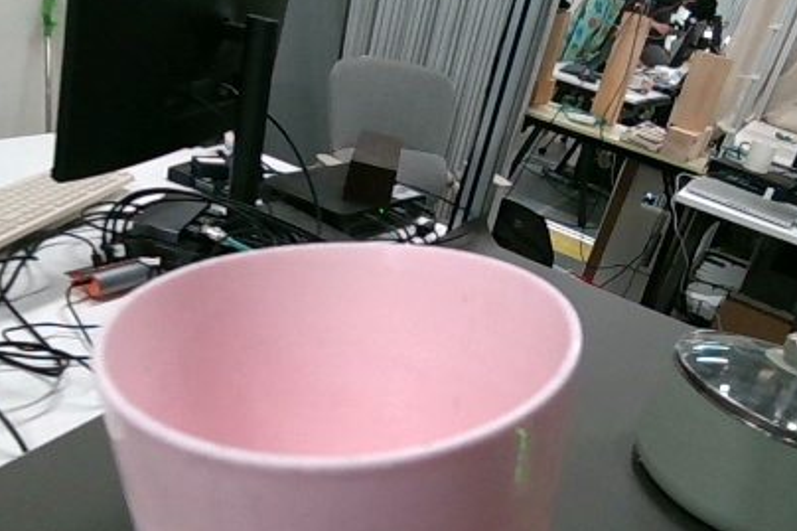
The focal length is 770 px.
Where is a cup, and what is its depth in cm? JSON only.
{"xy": [336, 417], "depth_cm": 13.9}
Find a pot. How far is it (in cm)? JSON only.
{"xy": [762, 441], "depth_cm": 71.4}
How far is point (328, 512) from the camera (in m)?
0.08
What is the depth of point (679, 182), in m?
2.46
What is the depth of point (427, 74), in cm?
229.9
